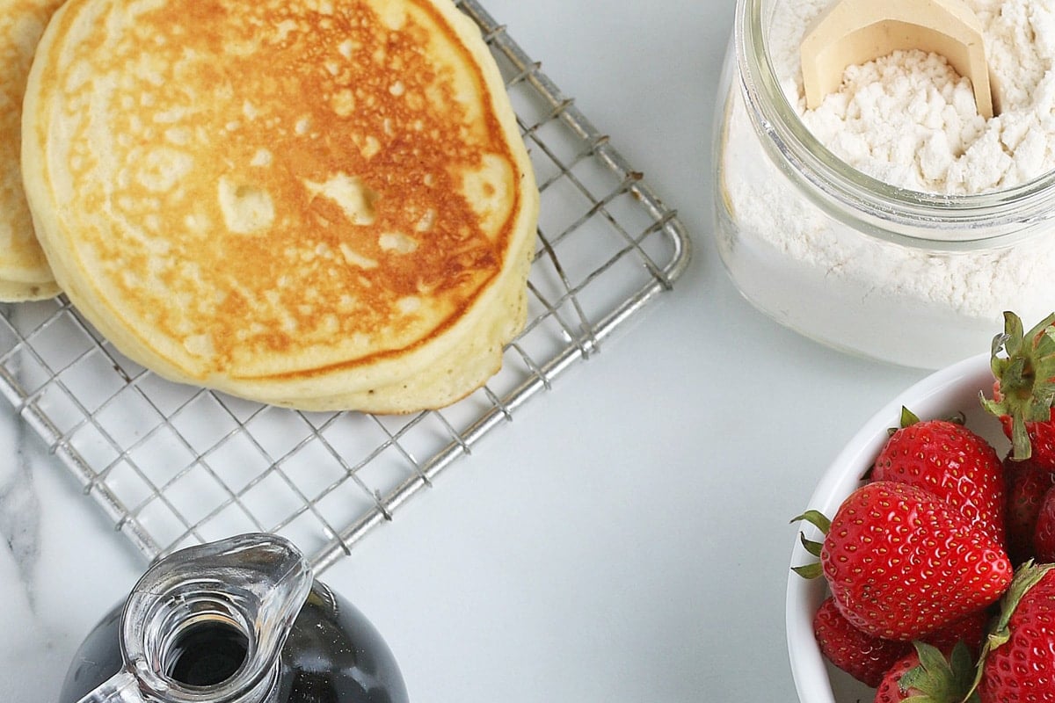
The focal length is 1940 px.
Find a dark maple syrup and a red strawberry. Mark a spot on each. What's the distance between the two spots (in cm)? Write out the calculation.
Dark maple syrup: pixel (207, 654), depth ≈ 38.8 cm
Red strawberry: pixel (907, 561), depth ≈ 39.0 cm
Offset across the image ≈ 14.2 cm
Depth offset = 39.0 - 38.8 = 0.2 cm
Total distance = sqrt(offset across the image^2 + depth offset^2) = sqrt(14.2^2 + 0.2^2) = 14.2 cm
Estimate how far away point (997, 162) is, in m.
0.420
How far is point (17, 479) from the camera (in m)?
0.501
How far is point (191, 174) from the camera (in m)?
0.472
